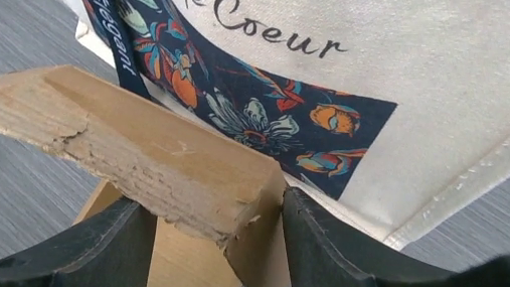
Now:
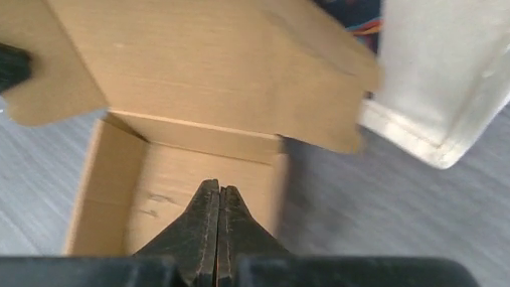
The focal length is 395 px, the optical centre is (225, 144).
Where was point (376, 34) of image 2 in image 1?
[357, 158]
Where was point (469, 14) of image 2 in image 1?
[432, 161]
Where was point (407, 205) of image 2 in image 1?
out of view
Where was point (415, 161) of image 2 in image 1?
hidden
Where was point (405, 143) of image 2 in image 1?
hidden
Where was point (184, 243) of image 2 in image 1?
on the gripper
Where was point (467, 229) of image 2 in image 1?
out of view
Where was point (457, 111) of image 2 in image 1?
[403, 218]
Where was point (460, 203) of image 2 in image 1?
out of view
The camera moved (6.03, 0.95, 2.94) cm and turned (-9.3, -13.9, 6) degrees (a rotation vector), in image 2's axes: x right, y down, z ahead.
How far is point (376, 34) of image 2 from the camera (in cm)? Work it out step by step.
In image 1: (357, 158)
Lens distortion: small
Corrected for the turn = (357, 158) rotated by (9.3, 13.9, -6) degrees = (475, 70)
Disparity in x = 475 - 376 = 99 px
Pixels from centre = 475 - 225 = 250 px
Depth = (focal length * move right - pixels from centre * move ahead) / disparity = (395 * 6.03 - 250 * 2.94) / 99 = (2381.85 - 735) / 99 = 1646.85 / 99 = 16.6 cm
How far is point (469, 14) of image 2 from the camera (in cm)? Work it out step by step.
In image 1: (432, 161)
Lens distortion: small
Corrected for the turn = (432, 161) rotated by (9.3, 13.9, -6) degrees = (576, 62)
Disparity in x = 576 - 469 = 107 px
Pixels from centre = 576 - 225 = 351 px
Depth = (focal length * move right - pixels from centre * move ahead) / disparity = (395 * 6.03 - 351 * 2.94) / 107 = (2381.85 - 1031.94) / 107 = 1349.91 / 107 = 12.6 cm
